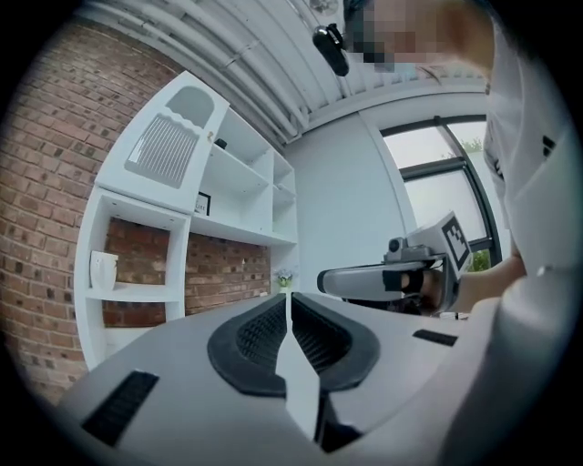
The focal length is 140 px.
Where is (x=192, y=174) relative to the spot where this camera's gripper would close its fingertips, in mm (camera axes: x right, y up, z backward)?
(-333, 241, -272)

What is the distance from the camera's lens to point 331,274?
0.11m

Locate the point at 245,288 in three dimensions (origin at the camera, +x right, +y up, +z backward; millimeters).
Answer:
(-308, -392, -871)

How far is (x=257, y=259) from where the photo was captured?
101.7 centimetres

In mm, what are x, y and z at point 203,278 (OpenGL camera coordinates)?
(-468, -260, -645)

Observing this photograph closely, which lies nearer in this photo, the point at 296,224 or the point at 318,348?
the point at 318,348

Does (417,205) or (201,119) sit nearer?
(201,119)

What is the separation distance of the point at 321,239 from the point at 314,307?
1.05m

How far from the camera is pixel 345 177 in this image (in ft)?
3.72

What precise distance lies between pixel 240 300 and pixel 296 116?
1.68m

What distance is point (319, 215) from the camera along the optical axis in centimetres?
116.5

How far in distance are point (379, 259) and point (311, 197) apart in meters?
0.78

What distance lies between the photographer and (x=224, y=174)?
2.174 ft

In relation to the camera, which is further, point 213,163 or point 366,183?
point 366,183

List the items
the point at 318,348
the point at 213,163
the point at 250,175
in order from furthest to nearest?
the point at 250,175 > the point at 213,163 > the point at 318,348

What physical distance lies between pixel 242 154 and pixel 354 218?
968mm

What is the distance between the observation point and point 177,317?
0.30 metres

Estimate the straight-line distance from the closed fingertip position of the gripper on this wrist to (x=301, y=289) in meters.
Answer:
0.98

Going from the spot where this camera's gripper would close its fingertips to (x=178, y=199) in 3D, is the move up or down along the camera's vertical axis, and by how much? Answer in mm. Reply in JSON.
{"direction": "up", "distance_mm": 145}

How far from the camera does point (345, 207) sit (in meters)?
1.07

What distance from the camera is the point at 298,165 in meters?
1.42

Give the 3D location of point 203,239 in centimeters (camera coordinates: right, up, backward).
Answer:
(-48.2, -5.1, -68.6)

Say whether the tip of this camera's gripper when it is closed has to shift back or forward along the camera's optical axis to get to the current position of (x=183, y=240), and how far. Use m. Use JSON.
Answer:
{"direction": "forward", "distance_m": 0.242}

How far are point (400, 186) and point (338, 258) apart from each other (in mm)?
782

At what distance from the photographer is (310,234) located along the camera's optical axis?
1159mm

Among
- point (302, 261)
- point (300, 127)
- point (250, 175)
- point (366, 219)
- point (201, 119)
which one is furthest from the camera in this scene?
point (300, 127)

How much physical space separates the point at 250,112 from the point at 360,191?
53.05 inches
